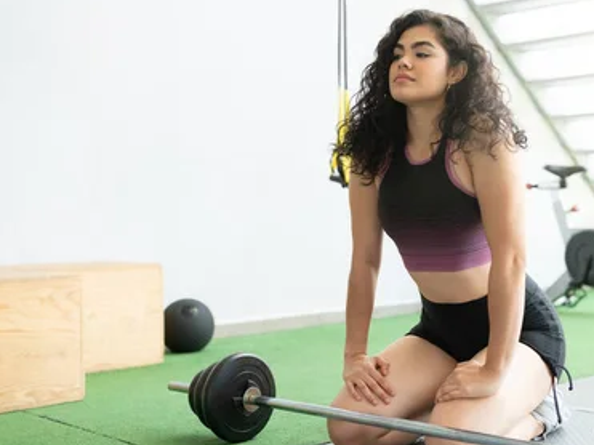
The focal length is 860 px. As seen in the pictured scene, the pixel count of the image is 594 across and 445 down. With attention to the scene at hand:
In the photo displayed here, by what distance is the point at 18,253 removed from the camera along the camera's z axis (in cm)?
336

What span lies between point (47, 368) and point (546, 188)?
3.21 m

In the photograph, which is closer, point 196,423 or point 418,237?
point 418,237

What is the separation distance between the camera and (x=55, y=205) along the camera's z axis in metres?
3.47

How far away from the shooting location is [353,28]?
15.4 ft

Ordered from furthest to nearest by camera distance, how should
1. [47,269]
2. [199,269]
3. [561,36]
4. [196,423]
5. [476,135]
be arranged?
[561,36] > [199,269] > [47,269] > [196,423] > [476,135]

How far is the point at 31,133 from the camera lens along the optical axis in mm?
3400

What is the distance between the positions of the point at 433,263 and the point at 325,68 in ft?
9.00

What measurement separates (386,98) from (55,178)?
183 centimetres

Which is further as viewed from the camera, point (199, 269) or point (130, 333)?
point (199, 269)

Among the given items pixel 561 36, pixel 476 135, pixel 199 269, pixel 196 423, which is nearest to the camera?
pixel 476 135

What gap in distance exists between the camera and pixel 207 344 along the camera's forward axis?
3.74m

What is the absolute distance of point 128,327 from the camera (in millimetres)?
3292

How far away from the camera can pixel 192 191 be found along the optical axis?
394 cm

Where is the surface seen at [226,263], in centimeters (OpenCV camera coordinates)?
(-33, 19, 407)

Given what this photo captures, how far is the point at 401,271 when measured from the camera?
5023mm

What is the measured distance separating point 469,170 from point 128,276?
1759mm

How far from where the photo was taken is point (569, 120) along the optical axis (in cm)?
588

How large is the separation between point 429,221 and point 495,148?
0.74ft

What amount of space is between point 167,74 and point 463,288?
2.26 m

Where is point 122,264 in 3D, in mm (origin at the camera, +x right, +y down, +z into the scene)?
(-670, 163, 3377)

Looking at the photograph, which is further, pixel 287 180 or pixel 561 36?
pixel 561 36

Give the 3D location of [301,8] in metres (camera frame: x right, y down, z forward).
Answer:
(0.03, -1.10, 4.42)
